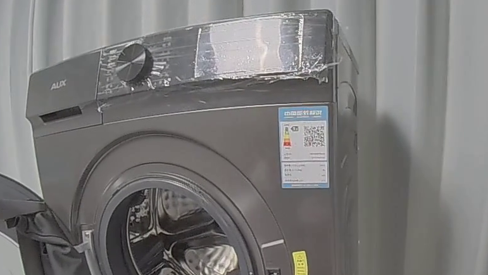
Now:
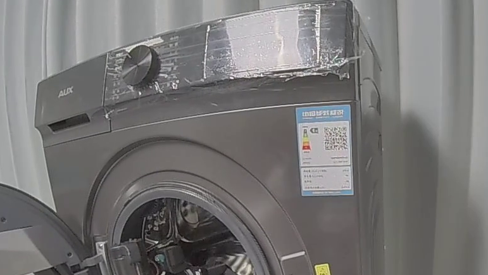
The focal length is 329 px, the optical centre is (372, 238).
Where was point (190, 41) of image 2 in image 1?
[182, 42]
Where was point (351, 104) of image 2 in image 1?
[329, 105]
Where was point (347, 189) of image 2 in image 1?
[323, 183]
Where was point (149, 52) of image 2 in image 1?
[143, 51]
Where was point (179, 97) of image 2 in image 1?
[170, 94]
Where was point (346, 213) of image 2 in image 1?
[322, 205]
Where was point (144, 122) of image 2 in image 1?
[134, 116]
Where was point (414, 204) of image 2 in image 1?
[387, 201]
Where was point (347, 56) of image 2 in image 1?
[326, 62]
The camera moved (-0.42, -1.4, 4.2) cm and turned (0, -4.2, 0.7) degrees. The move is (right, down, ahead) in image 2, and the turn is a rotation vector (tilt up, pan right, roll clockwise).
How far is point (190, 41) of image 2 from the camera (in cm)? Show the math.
Match in image 1: (182, 42)
Lens distortion: too large to triangulate
Depth by eye ~ 36.0 cm
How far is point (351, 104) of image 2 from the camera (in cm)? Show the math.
Match in image 1: (329, 105)
Lens distortion: too large to triangulate
Depth by eye ~ 37.3 cm
